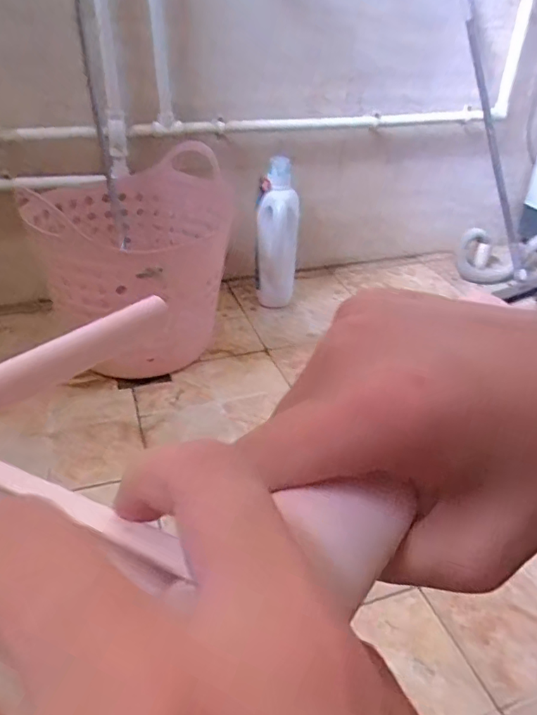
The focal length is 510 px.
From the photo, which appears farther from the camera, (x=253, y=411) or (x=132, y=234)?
(x=132, y=234)

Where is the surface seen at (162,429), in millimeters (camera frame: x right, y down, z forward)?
(-185, 125, 890)

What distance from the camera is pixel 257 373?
1.063 metres

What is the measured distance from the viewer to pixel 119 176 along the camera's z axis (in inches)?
41.91

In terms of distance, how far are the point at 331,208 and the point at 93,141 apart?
61.9cm

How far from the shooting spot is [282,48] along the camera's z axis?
1.149 meters

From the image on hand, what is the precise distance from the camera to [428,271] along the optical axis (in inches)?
57.09

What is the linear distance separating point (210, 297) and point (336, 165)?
0.492 metres

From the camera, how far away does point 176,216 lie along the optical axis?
1.124 m

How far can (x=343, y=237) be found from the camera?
1397 mm

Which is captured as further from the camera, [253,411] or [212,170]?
[212,170]

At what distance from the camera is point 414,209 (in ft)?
4.740

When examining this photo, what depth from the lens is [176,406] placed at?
93.3 cm

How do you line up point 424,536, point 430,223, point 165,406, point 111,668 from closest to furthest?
point 111,668, point 424,536, point 165,406, point 430,223

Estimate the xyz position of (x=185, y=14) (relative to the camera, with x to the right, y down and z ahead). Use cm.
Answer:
(-16.5, -68.2, 100.1)

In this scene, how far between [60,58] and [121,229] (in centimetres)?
33.7

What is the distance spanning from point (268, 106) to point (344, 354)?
4.178 feet

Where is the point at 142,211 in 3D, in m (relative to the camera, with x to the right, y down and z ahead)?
(-0.278, -0.321, 1.116)

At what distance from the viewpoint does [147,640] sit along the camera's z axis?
7.2 centimetres

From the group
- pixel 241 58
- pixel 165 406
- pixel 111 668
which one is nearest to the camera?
pixel 111 668

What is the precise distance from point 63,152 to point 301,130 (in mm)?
522

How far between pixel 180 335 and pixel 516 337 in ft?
3.049
